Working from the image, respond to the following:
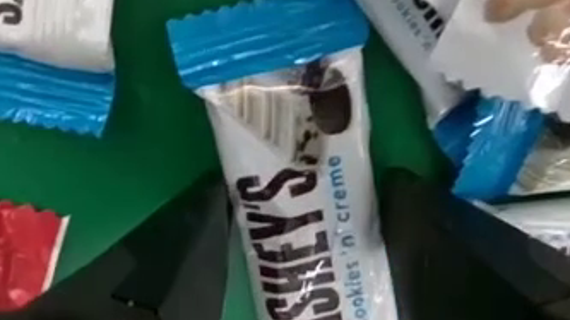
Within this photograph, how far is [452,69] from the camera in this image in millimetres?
85

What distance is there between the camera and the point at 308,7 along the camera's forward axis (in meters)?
0.09

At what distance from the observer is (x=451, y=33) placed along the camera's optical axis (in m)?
0.08

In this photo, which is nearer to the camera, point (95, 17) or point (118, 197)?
point (95, 17)

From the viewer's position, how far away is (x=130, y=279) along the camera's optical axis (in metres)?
0.07

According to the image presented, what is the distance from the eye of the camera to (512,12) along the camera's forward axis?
76 mm

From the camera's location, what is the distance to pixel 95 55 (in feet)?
0.28

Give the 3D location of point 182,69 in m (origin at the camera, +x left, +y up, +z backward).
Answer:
(0.017, 0.015, -0.092)

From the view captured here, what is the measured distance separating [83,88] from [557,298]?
74mm

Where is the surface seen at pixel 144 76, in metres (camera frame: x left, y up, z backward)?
(0.025, 0.015, -0.097)

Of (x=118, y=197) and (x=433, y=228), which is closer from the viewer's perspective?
(x=433, y=228)

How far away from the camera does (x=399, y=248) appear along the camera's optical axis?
3.87 inches

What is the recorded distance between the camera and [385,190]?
0.344ft

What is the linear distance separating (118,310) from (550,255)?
5.3 cm

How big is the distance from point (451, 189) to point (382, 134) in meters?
0.02

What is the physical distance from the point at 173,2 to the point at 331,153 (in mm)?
38
